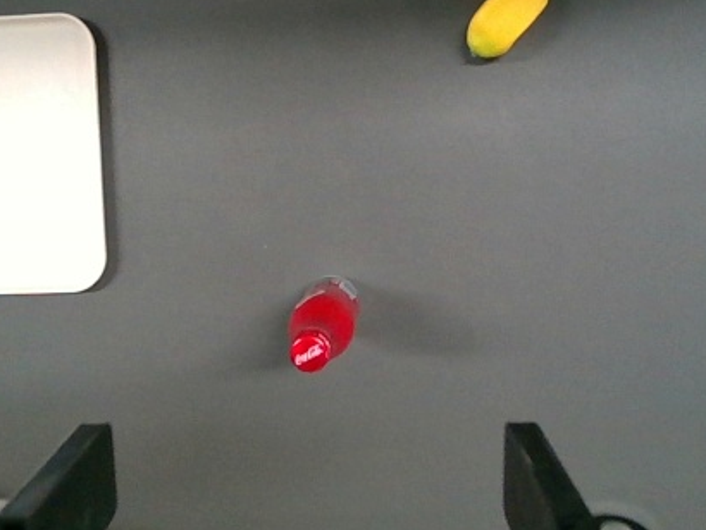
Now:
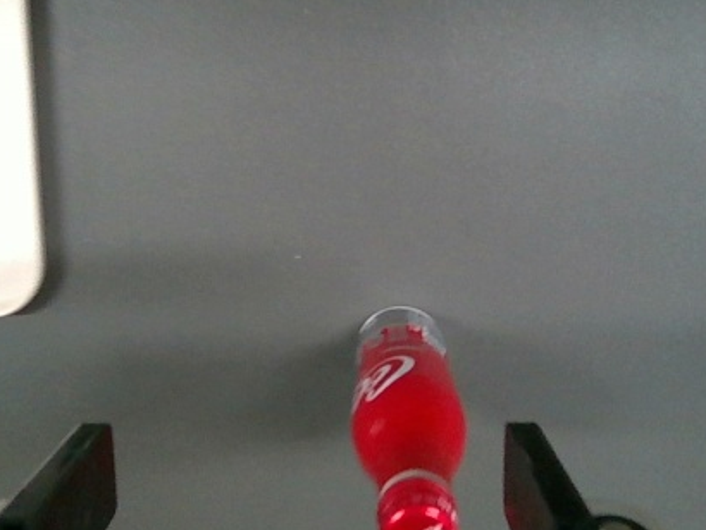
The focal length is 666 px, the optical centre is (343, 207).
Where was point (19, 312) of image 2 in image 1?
[92, 289]
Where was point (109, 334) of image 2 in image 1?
[148, 301]
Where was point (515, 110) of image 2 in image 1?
[394, 149]
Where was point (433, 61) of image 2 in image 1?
[342, 121]
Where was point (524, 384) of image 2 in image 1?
[414, 323]
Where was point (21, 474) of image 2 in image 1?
[92, 397]
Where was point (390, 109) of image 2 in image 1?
[317, 151]
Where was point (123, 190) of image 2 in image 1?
[156, 208]
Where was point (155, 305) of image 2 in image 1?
[177, 281]
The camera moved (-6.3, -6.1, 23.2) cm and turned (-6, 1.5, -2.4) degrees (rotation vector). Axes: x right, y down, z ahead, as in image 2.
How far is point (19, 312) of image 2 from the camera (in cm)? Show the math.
Match in image 1: (92, 289)
Lens distortion: small
With the camera's turn undone = (92, 289) rotated by (6, -1.5, 2.4) degrees = (72, 208)
Shift in y = 208 - 312 = -104 px
Pixels from centre = 208 - 207 = 1 px
Depth = (focal length * move down - pixels from centre * move ahead) / shift = (666 * (-6.1) - 1 * 23.2) / (-104) = (-4062.6 - 23.2) / (-104) = -4085.8 / (-104) = 39.3 cm
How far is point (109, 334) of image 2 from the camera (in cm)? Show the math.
Match in image 1: (148, 301)
Lens distortion: small
With the camera's turn undone = (148, 301) rotated by (6, -1.5, 2.4) degrees = (128, 223)
Shift in y = 223 - 334 = -111 px
Pixels from centre = 223 - 207 = 16 px
Depth = (focal length * move down - pixels from centre * move ahead) / shift = (666 * (-6.1) - 16 * 23.2) / (-111) = (-4062.6 - 371.2) / (-111) = -4433.8 / (-111) = 39.9 cm
